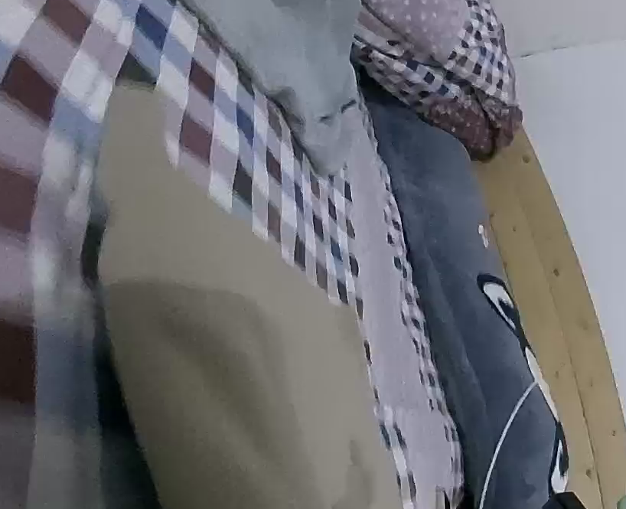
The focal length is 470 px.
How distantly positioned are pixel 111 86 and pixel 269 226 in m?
0.151

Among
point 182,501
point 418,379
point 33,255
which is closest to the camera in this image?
point 182,501

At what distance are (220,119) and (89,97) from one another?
4.30 inches

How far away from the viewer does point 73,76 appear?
155mm

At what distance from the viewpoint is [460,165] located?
1061 millimetres

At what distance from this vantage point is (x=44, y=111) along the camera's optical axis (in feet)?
0.447

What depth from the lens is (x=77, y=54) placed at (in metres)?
0.159

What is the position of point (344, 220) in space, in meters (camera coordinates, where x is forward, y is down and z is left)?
(0.514, -0.038, -0.034)

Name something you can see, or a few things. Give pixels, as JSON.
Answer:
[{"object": "beige garment", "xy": [242, 376]}]

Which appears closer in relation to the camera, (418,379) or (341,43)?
(341,43)

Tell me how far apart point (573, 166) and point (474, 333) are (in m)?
0.752

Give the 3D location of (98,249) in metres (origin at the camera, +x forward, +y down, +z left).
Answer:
(0.141, -0.005, 0.069)

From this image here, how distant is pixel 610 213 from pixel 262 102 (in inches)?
44.27

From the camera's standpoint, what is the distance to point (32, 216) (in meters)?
0.118

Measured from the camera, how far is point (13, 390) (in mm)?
88

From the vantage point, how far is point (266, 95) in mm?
356

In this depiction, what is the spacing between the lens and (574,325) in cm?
99.1

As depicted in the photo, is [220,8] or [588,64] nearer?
[220,8]
